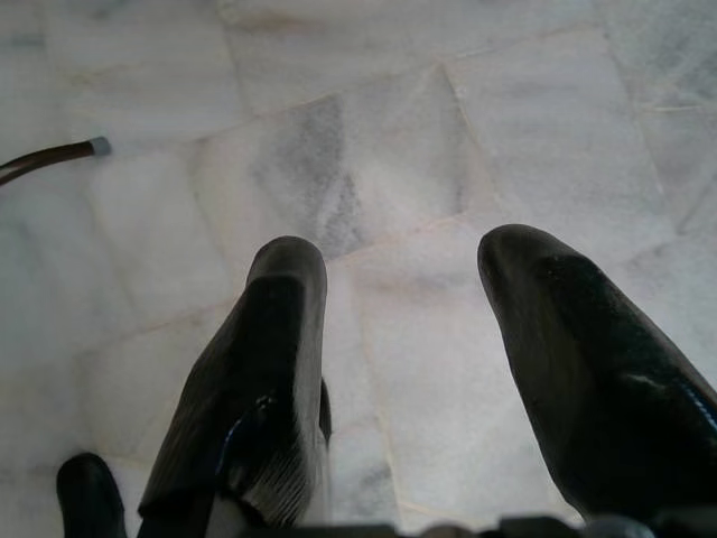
Depth estimate for the floor @ [337, 101], please. I need it in inches. Tell me briefly.

The range from the camera to the floor @ [337, 101] is 27.9 inches.

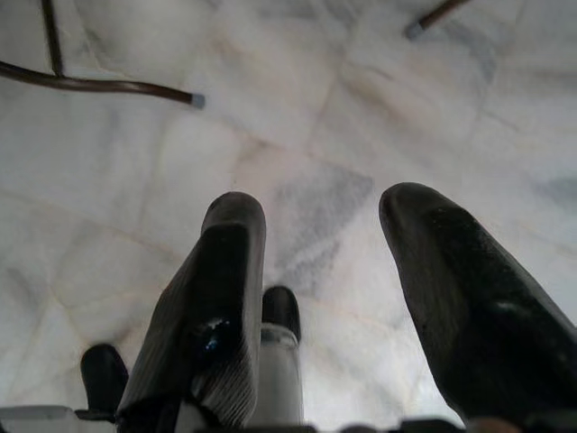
Depth estimate for the marble floor @ [297, 107], please. I need it in inches. Tell me briefly.

The range from the camera to the marble floor @ [297, 107] is 27.4 inches.

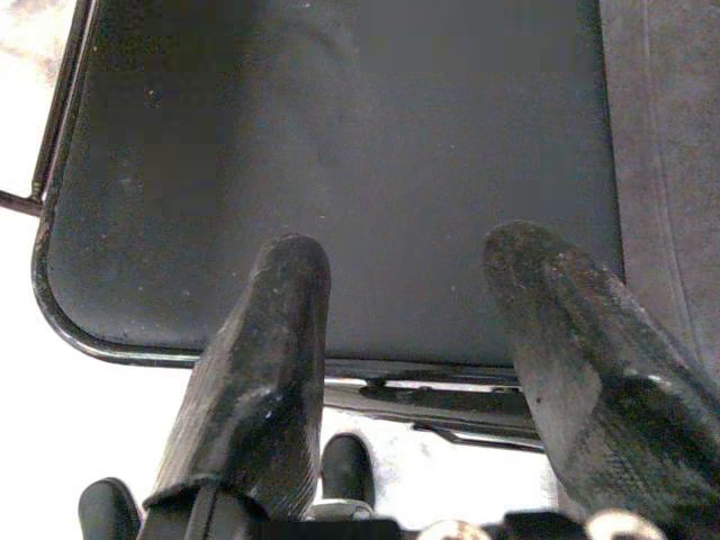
Depth estimate for the black chair seat @ [339, 159], please. I need it in inches. Tell me briefly.

The range from the camera to the black chair seat @ [339, 159] is 12.4 inches.

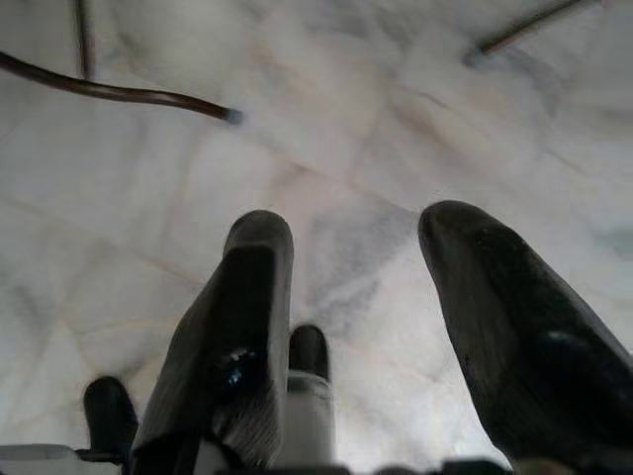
Depth estimate for the marble floor @ [326, 129], please. I need it in inches. Tell me briefly.

The range from the camera to the marble floor @ [326, 129] is 27.6 inches.

